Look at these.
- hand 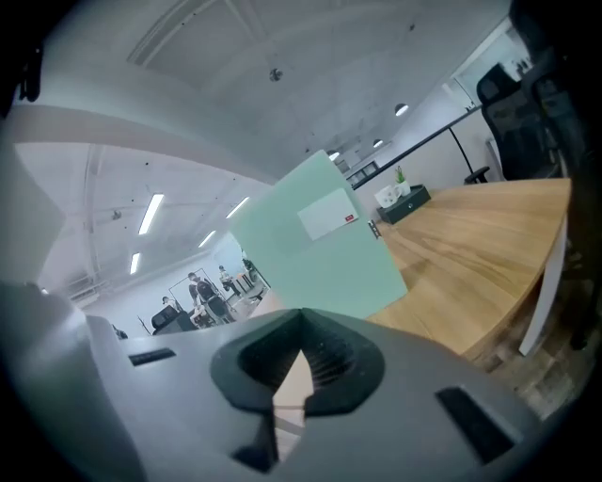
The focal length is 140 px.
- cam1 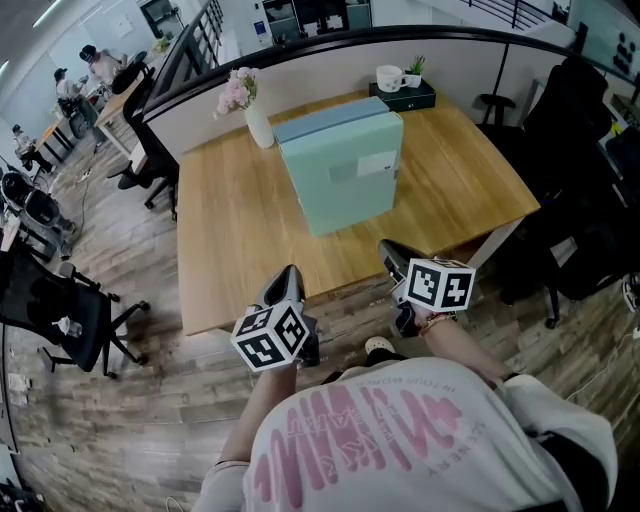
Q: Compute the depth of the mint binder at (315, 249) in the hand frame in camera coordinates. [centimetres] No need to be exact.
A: That's 25 centimetres.
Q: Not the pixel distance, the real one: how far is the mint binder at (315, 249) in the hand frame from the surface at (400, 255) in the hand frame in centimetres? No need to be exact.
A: They're about 30 centimetres apart.
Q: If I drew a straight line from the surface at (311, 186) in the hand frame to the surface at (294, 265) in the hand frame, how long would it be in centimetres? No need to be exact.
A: Straight line: 14 centimetres.
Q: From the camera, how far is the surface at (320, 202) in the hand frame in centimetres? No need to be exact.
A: About 23 centimetres from the camera.
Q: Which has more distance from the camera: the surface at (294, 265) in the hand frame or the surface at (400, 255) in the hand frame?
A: The surface at (400, 255) in the hand frame lies farther out.
